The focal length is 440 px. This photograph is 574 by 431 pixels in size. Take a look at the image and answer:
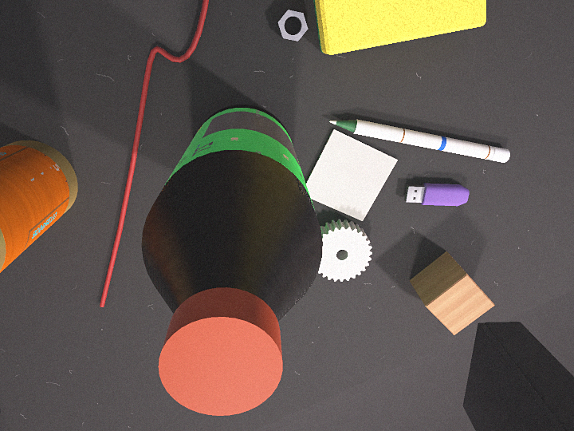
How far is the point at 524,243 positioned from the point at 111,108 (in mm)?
315

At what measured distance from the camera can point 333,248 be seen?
31.9 centimetres

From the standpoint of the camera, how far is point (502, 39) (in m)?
0.286

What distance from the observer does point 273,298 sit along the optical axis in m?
0.130

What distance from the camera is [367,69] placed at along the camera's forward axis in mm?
288

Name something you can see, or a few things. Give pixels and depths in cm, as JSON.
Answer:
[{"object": "plug", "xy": [437, 194], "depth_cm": 31.3}, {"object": "gear", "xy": [350, 253], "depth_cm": 32.1}, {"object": "tile", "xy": [348, 175], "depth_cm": 31.1}, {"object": "nut", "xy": [302, 23], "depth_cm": 26.7}, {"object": "pen", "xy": [424, 140], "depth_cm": 29.8}, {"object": "cube", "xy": [450, 294], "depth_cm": 31.3}]

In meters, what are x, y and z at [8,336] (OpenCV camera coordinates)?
(-0.216, 0.094, 0.345)

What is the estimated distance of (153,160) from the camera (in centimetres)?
30.1

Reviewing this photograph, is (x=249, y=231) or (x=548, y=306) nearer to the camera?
(x=249, y=231)

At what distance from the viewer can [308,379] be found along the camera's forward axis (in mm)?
380

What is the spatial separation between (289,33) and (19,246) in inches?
7.74

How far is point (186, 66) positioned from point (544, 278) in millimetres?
316

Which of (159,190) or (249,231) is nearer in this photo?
(249,231)

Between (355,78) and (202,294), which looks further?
(355,78)

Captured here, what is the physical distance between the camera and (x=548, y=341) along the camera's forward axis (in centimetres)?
130.1

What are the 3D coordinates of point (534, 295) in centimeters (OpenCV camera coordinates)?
(20.2, 6.5, 36.3)

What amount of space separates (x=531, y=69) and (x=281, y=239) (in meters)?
0.247

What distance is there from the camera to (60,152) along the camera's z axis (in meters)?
0.295
